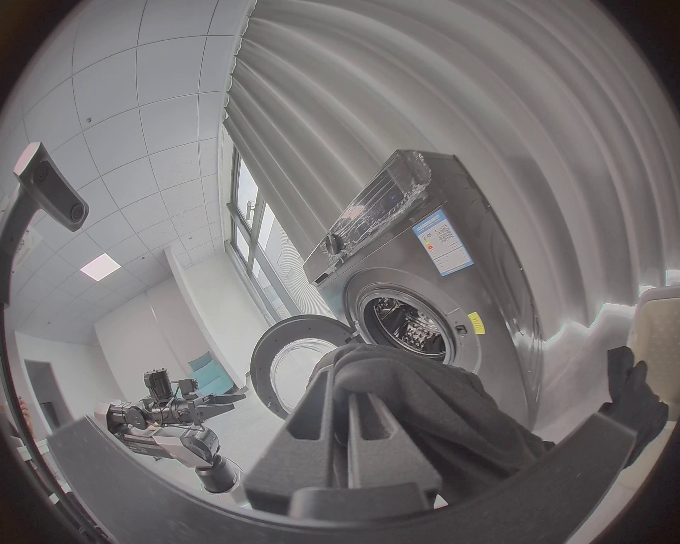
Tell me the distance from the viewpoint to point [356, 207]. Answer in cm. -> 40.2 cm
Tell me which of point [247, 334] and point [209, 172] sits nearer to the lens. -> point [209, 172]
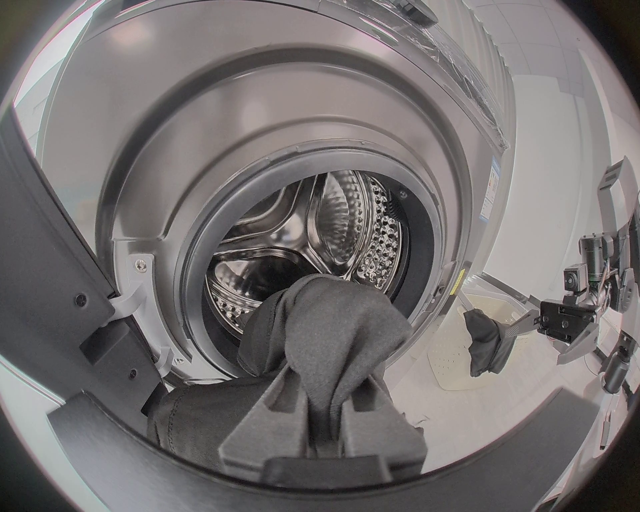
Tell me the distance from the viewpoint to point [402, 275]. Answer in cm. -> 28.7 cm
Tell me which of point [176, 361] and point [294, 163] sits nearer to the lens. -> point [294, 163]
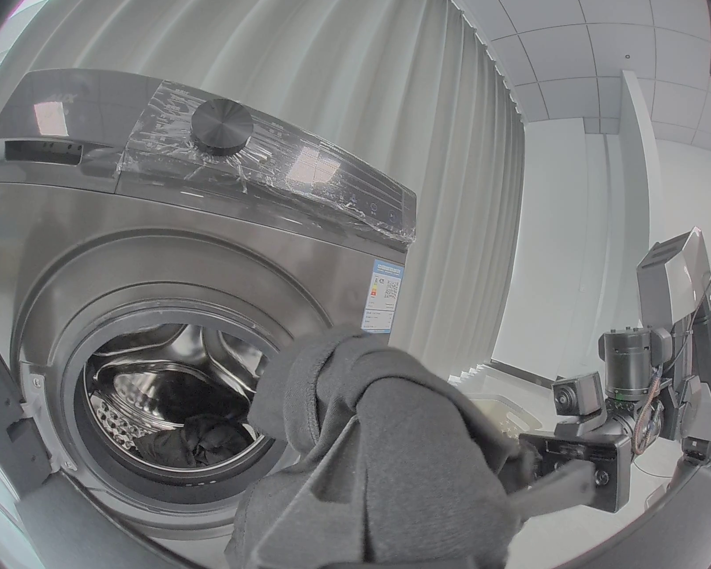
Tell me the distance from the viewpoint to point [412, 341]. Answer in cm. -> 113.9 cm
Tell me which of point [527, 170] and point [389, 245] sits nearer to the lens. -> point [389, 245]
